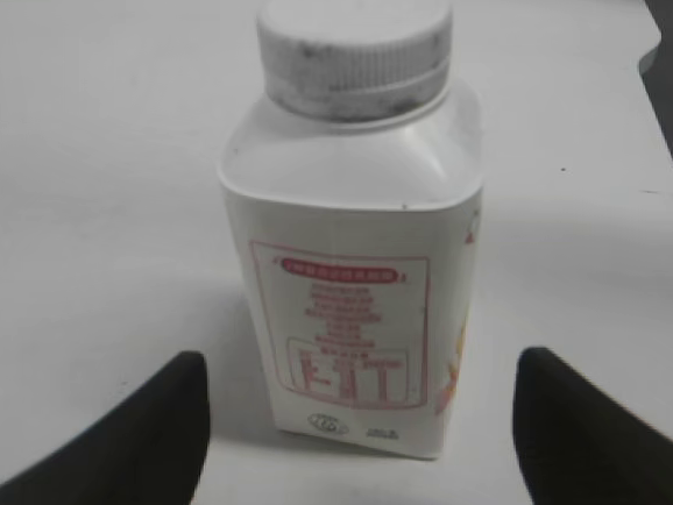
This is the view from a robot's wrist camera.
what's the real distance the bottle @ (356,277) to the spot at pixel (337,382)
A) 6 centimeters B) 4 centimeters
B
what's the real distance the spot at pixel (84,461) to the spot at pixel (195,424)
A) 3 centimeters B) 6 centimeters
A
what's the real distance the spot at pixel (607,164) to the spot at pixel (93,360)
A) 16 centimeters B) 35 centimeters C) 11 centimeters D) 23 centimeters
D
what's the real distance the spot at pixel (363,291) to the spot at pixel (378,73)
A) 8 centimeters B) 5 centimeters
B
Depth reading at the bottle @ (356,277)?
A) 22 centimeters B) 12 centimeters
B
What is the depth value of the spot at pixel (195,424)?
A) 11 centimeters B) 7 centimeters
A
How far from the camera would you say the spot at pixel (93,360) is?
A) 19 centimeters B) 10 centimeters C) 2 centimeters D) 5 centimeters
A
